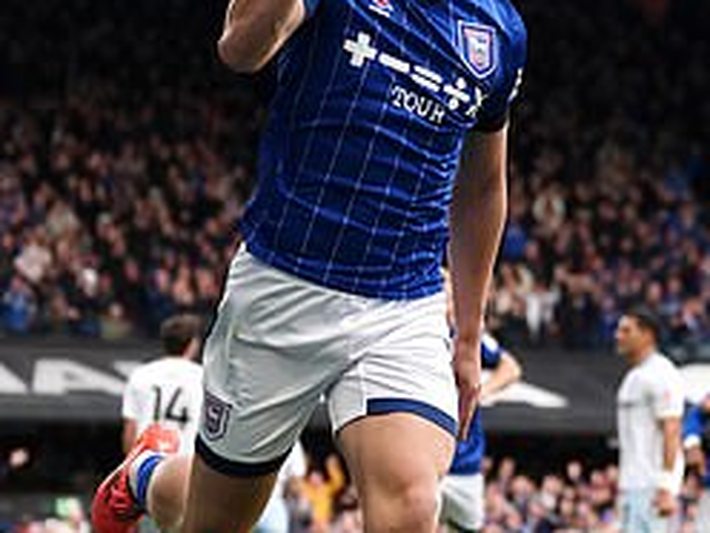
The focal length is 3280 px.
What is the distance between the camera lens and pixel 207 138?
45.7 meters

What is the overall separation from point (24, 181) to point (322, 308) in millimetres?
35410

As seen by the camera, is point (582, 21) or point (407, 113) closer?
point (407, 113)

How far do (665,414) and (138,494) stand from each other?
12.1 m

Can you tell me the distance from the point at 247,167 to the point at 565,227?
458 cm

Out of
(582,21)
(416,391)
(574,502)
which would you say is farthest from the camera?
(582,21)

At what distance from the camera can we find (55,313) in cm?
4147

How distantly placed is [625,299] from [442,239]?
3618 centimetres

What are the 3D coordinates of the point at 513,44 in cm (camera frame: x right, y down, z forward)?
(44, -62, 915)

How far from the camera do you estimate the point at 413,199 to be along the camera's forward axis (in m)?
8.90

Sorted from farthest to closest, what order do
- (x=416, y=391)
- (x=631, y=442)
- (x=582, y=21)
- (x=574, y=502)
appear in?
(x=582, y=21), (x=574, y=502), (x=631, y=442), (x=416, y=391)

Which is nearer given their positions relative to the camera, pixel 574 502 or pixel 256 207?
pixel 256 207

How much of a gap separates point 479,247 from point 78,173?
35020mm

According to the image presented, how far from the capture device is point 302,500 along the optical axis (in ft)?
124

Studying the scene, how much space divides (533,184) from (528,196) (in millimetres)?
245

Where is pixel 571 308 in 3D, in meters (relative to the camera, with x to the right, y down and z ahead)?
(2.93, 0.56, 44.38)

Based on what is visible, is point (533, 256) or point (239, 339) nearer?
point (239, 339)

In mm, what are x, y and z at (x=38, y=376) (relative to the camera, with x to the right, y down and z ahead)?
(-3901, 1359, 40499)

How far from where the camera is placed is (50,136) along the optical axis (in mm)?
44942

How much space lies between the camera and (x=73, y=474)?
138 feet

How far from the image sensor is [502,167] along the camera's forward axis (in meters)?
9.40

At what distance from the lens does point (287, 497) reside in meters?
35.8

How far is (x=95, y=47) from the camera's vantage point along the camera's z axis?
152 ft
